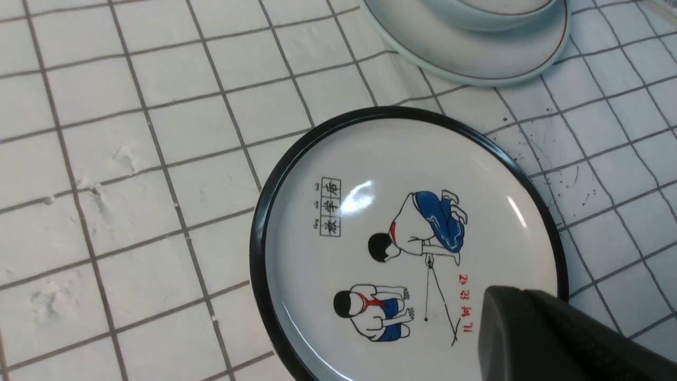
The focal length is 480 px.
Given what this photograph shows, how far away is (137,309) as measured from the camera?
249 mm

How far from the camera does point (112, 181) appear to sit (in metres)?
0.269

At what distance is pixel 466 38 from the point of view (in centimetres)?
35.0

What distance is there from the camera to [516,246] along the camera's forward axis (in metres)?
0.299

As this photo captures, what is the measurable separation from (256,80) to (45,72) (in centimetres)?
12.2

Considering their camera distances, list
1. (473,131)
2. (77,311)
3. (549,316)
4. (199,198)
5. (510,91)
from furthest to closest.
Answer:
1. (510,91)
2. (473,131)
3. (199,198)
4. (77,311)
5. (549,316)

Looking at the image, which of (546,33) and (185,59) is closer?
(185,59)

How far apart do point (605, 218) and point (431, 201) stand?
133 millimetres

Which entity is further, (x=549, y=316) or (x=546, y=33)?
(x=546, y=33)

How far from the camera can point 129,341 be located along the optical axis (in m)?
0.243

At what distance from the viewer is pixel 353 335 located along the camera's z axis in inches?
10.24

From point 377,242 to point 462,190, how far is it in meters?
0.068

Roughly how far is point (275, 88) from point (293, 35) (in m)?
0.045

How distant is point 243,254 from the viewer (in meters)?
0.271

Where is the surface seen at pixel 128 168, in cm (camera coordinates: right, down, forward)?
(-12.0, -1.6, 27.4)

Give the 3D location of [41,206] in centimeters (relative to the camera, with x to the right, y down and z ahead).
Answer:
(-15.9, 0.6, 25.6)

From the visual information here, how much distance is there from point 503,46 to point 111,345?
0.321 meters

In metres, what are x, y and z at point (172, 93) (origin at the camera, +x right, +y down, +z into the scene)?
(-0.103, -0.063, 0.295)

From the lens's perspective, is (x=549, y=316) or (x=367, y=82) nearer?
(x=549, y=316)

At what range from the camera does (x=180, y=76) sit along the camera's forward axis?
30.0 cm

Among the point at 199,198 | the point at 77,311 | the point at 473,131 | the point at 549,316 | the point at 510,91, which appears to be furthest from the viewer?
the point at 510,91

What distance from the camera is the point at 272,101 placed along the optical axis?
1.011 feet

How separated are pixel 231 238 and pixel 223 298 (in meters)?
0.034
